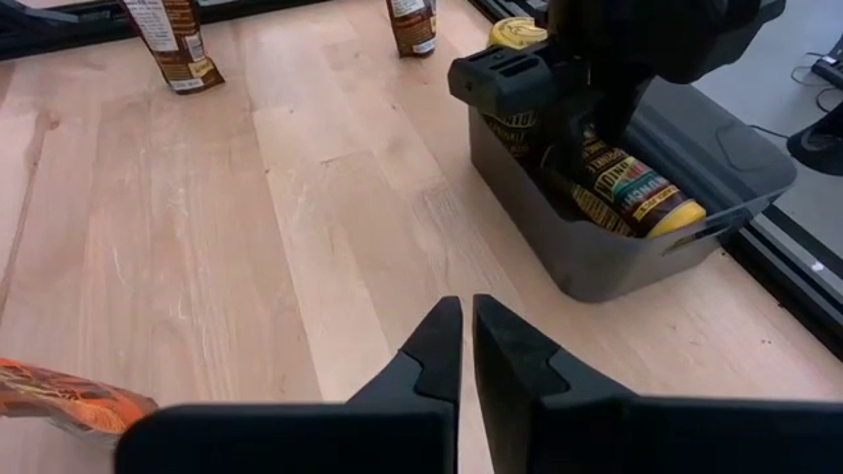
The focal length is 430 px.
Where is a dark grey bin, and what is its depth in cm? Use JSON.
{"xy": [689, 138], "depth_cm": 30.8}
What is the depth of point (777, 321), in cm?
27.5
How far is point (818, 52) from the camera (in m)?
1.950
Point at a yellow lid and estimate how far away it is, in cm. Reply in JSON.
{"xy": [516, 33], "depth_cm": 28.0}
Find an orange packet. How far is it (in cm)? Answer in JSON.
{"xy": [92, 408], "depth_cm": 19.0}
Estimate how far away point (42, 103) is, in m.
0.433
